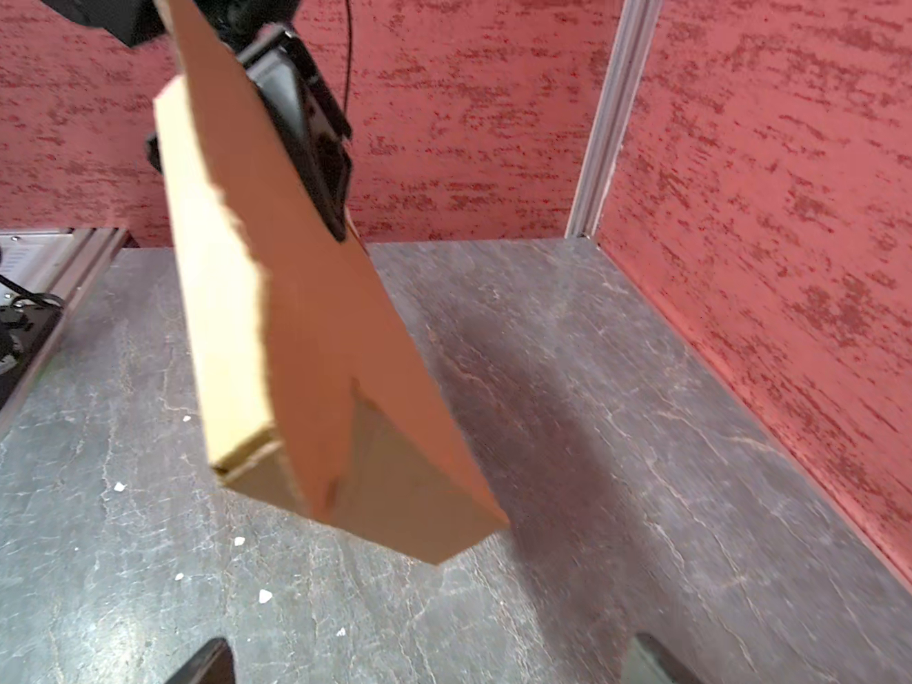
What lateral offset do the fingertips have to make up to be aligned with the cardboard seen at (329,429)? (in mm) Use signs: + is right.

-17

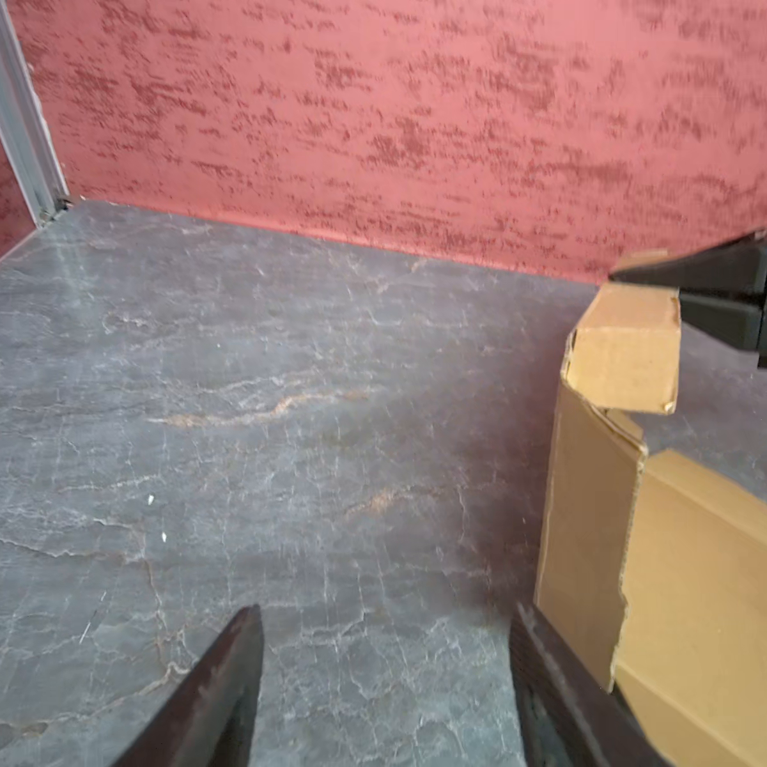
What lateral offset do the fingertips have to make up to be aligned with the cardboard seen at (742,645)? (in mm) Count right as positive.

215

